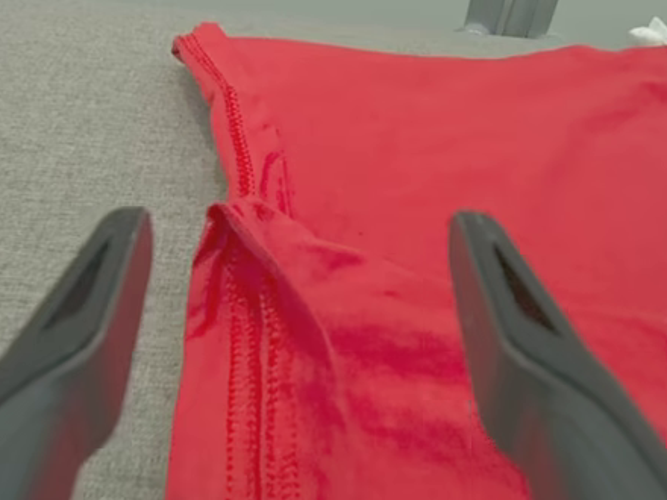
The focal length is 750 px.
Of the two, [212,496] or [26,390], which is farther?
[212,496]

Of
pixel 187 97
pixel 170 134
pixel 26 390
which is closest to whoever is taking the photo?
pixel 26 390

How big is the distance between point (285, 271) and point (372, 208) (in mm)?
62

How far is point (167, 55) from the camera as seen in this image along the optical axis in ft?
1.010

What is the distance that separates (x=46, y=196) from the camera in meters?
0.228

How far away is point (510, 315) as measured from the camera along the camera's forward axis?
0.290 feet

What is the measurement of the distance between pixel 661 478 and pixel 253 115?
18.6 cm

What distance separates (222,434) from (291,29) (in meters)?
0.242

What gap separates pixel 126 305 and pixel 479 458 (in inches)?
4.17

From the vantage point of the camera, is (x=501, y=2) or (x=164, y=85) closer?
(x=164, y=85)

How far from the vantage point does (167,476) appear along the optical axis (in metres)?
0.154

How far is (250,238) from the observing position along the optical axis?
18.4 centimetres

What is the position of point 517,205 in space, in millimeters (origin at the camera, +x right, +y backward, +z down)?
(60, -246, -15)

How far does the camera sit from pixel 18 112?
0.261 metres

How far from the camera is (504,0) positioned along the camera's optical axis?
0.665m

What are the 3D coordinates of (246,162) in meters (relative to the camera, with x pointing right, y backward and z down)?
(-0.026, -0.219, -0.026)

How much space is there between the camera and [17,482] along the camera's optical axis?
0.065 meters

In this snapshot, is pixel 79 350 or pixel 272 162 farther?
pixel 272 162

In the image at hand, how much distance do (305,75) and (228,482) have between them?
6.88 inches

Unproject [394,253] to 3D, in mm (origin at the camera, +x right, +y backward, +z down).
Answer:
(18, -218, 1)

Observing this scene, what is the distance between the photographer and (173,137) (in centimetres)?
25.8

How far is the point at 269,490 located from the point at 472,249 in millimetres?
76

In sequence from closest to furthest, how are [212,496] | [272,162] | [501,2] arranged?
[212,496] → [272,162] → [501,2]
